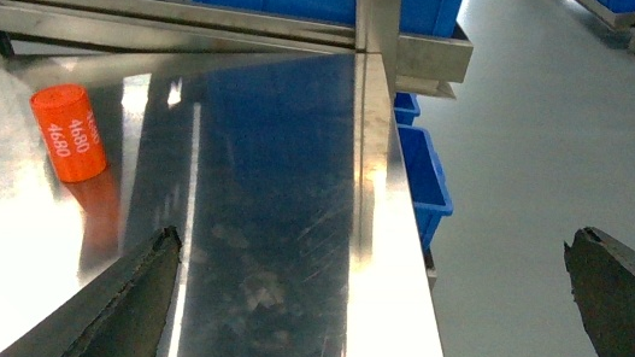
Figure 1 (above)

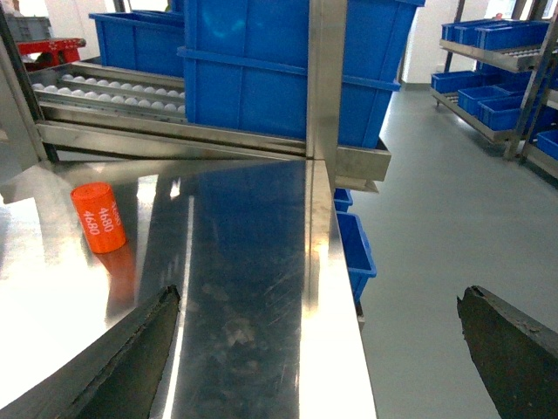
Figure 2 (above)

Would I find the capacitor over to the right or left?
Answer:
left
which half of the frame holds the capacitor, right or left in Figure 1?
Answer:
left
